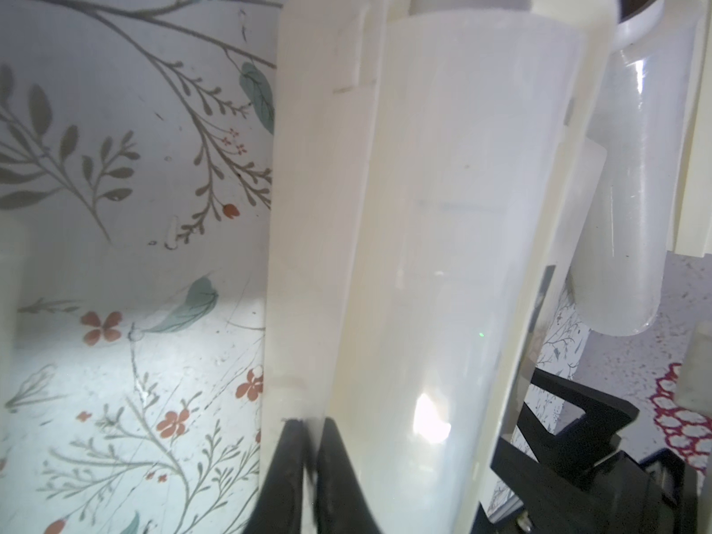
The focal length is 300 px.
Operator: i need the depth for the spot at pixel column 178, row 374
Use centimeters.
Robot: 11.2
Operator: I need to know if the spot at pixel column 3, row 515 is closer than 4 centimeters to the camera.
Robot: no
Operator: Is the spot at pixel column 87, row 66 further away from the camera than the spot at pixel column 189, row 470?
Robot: no
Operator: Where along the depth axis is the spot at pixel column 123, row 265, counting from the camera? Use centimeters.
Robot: 9.0
